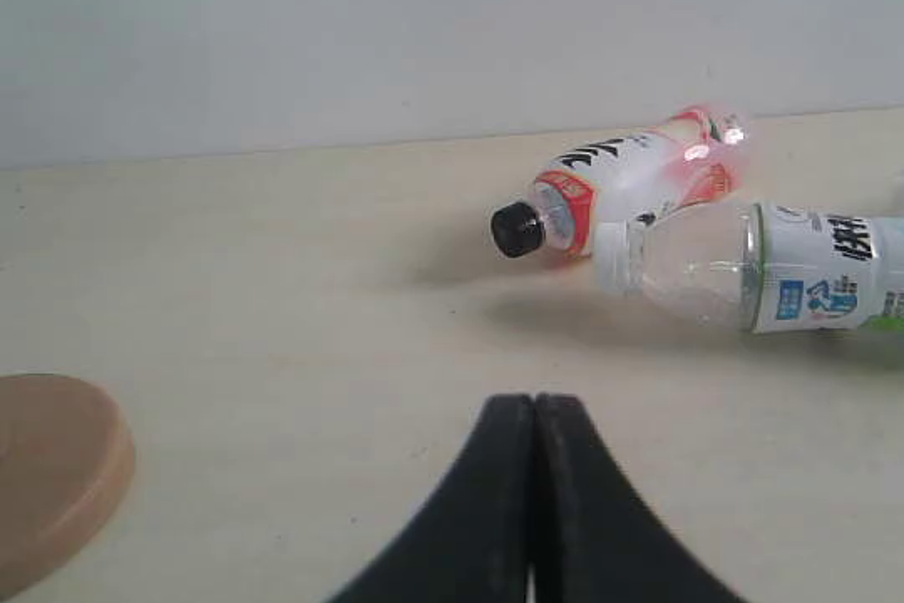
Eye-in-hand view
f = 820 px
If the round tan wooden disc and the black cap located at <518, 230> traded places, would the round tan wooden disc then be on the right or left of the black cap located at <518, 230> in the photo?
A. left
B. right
B
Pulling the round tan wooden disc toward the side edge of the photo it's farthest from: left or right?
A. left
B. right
B
